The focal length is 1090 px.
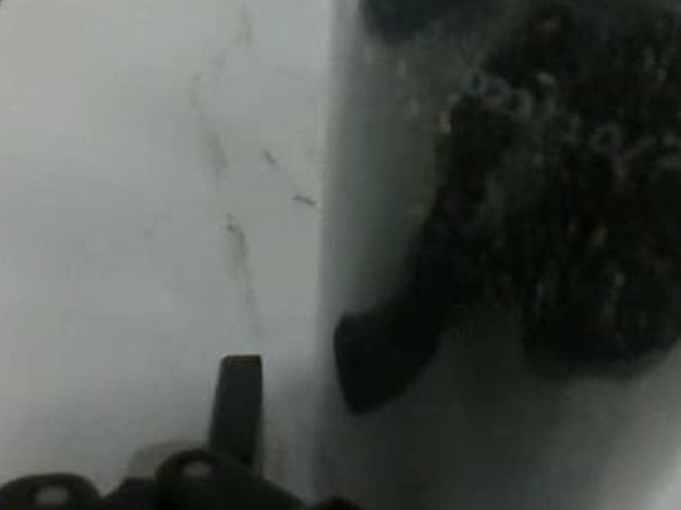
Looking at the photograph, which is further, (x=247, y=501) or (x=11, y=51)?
(x=11, y=51)

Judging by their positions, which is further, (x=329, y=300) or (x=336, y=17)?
(x=336, y=17)

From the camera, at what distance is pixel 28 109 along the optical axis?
27.6 cm

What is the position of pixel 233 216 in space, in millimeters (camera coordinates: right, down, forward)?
(-26, -9, 261)

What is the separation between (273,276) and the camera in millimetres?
253

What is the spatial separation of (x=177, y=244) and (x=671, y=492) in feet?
0.393

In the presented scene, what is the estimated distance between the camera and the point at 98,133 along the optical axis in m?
0.273

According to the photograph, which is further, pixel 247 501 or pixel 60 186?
pixel 60 186

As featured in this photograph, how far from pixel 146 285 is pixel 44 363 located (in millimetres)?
28

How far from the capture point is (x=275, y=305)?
248 millimetres

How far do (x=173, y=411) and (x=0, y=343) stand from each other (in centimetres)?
4.2

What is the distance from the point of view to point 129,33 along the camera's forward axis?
0.291 metres

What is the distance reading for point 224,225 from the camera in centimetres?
25.9

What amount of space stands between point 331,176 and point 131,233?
0.161 feet

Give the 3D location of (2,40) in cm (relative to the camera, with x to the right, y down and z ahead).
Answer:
(-8.9, -5.7, 28.8)

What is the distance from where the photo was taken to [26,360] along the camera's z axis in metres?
0.239

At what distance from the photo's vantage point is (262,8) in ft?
0.977

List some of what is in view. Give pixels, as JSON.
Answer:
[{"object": "jar", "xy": [591, 173]}]
